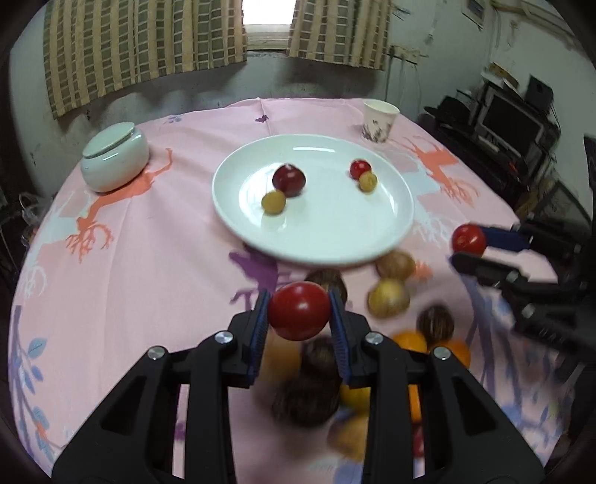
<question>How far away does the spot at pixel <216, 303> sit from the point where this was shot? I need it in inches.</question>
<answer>about 8 in</answer>
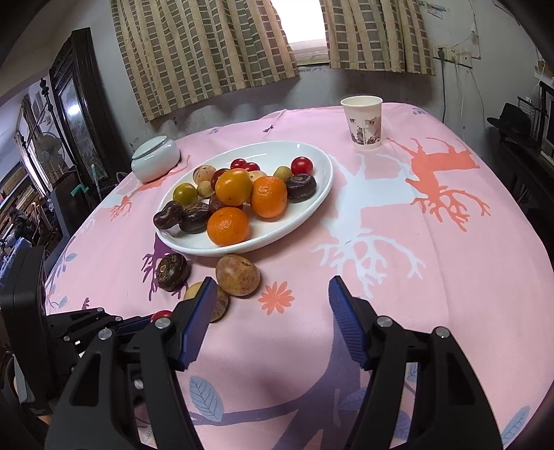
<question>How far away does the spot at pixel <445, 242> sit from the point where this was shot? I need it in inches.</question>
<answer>about 6 in</answer>
